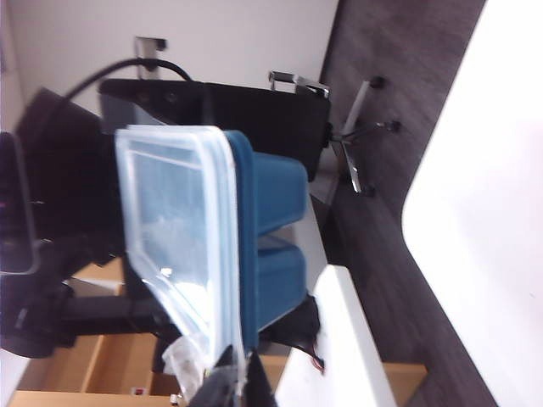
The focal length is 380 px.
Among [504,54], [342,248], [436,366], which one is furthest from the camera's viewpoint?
[342,248]

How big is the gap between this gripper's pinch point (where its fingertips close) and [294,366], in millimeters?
530

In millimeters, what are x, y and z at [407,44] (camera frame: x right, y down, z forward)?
(548, -660, 1620)

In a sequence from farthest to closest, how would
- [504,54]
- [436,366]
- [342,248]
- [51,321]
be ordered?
[342,248] → [436,366] → [51,321] → [504,54]

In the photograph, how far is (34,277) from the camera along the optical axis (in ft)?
1.378

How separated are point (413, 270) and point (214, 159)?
142.8cm

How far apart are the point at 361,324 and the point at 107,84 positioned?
0.347m

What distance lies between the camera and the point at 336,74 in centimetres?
245.2

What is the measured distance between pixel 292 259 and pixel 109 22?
2582 millimetres

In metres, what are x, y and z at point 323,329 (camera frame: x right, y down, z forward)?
(0.059, 0.160, 0.486)

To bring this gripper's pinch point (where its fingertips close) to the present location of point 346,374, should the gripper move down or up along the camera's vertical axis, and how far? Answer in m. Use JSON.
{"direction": "down", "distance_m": 0.145}

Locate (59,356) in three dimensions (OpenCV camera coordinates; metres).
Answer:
(-1.296, 0.924, 2.318)

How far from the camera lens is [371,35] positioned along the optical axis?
198.2 cm

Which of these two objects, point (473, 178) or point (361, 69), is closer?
point (473, 178)

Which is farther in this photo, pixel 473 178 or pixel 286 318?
pixel 286 318

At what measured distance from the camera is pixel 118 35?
230.9 centimetres

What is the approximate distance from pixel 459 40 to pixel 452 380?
1.079m

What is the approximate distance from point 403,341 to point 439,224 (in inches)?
46.37

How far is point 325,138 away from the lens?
5.878ft

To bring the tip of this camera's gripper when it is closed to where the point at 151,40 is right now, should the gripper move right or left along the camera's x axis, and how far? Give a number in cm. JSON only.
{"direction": "left", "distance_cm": 6.5}

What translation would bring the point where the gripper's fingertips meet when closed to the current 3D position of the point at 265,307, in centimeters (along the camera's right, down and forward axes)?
(0.6, -0.5, 2.1)

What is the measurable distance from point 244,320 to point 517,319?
0.277 metres

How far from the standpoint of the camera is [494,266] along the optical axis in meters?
0.322

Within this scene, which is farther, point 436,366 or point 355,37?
point 355,37

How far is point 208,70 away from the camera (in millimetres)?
2498

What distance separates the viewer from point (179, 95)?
22.1 centimetres

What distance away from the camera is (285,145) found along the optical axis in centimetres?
166.6
